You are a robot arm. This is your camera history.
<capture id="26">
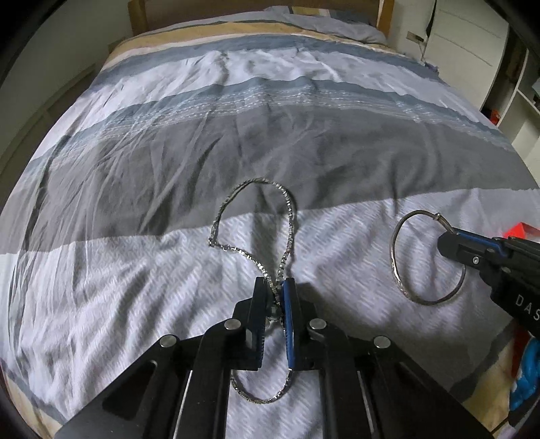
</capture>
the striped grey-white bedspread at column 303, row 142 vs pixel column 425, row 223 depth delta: 41 mm
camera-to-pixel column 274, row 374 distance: 101 mm
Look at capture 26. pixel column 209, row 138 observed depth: 196 mm
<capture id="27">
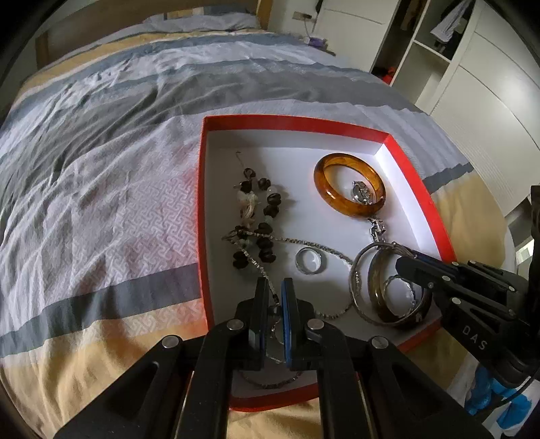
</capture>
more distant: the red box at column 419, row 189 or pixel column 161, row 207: The red box at column 419, row 189
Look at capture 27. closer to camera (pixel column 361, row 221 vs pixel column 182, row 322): Pixel column 182, row 322
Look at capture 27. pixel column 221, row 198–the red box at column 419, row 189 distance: 192 mm
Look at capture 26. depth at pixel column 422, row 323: 111 mm
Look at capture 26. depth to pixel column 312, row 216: 154 mm
